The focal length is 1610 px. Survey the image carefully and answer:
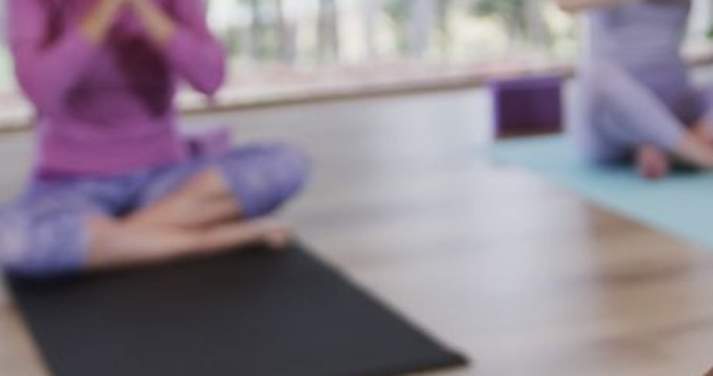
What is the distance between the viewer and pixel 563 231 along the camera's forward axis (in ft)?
10.0

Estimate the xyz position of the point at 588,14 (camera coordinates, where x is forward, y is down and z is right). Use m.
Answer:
(3.63, -0.39, 0.52)

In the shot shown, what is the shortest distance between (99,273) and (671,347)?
3.63ft

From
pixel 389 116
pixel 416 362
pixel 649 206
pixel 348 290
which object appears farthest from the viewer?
pixel 389 116

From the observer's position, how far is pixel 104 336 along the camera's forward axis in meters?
2.53

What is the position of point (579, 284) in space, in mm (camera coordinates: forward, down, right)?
(2674, 161, 371)

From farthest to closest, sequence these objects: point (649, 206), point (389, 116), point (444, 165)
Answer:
1. point (389, 116)
2. point (444, 165)
3. point (649, 206)

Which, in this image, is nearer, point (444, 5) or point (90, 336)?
point (90, 336)

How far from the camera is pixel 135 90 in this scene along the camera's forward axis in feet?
10.0

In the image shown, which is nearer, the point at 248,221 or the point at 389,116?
the point at 248,221

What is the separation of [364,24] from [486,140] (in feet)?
3.78

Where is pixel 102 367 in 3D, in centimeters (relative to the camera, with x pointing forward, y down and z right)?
(236, 26, -36)

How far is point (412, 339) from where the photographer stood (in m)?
2.39

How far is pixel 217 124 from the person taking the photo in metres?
4.70

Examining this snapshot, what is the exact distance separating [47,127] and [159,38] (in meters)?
0.29

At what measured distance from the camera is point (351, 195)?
3.52 meters

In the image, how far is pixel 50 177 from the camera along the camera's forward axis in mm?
3051

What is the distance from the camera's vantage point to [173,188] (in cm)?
306

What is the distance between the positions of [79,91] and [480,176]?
1017 mm

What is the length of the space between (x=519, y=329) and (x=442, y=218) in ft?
2.68

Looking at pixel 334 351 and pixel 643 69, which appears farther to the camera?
pixel 643 69

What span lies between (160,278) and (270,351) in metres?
0.53

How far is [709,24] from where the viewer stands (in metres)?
5.48
